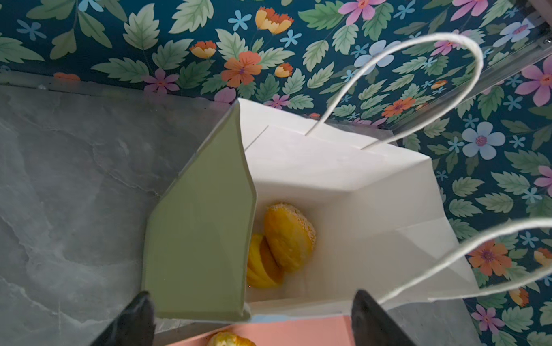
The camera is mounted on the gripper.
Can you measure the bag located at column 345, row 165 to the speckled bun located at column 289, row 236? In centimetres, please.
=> 11.7 cm.
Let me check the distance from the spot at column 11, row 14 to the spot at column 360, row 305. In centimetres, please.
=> 42.8 cm.
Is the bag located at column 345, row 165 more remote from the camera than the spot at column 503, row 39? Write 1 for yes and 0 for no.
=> 0
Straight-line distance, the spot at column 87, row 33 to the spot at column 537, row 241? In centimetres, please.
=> 94.2 cm.
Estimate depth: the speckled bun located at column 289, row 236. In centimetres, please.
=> 33.9 cm.
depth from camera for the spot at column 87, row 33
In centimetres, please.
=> 32.0 cm.
